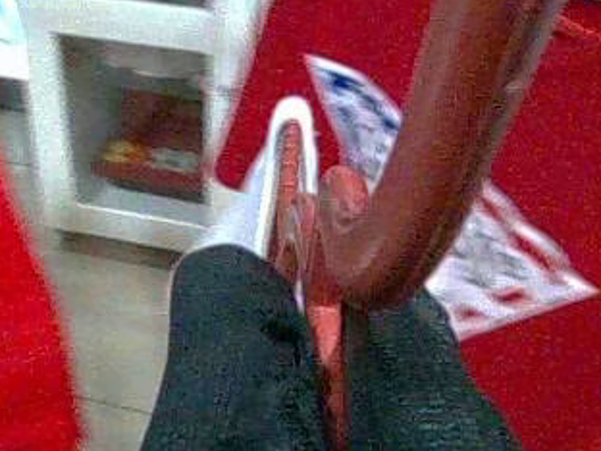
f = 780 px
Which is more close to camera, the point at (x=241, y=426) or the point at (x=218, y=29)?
The point at (x=241, y=426).
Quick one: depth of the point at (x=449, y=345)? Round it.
About 7 centimeters.
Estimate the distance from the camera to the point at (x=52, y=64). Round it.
Estimated at 119 centimeters.
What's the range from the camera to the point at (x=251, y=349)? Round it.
Approximately 7 centimeters.
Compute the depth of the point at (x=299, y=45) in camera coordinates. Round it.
53 centimeters.
